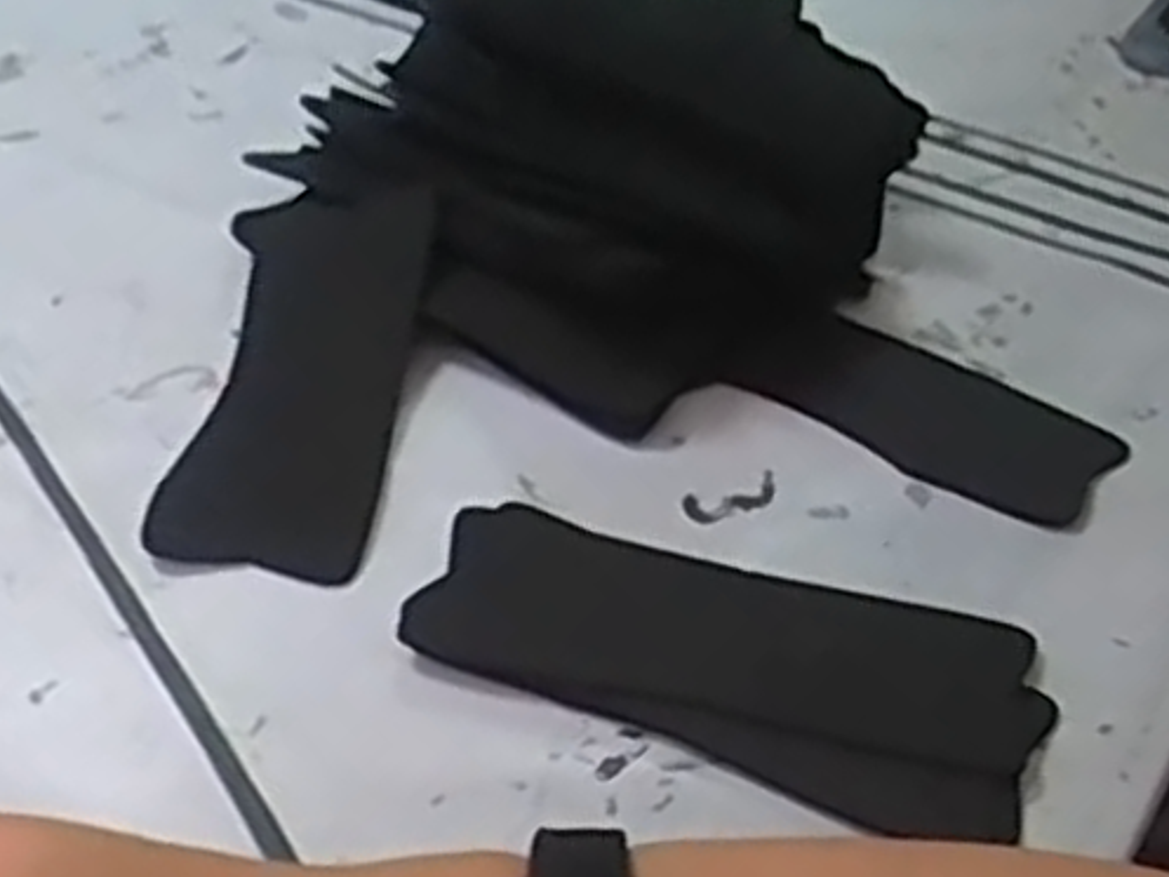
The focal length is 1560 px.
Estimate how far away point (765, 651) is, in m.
0.479
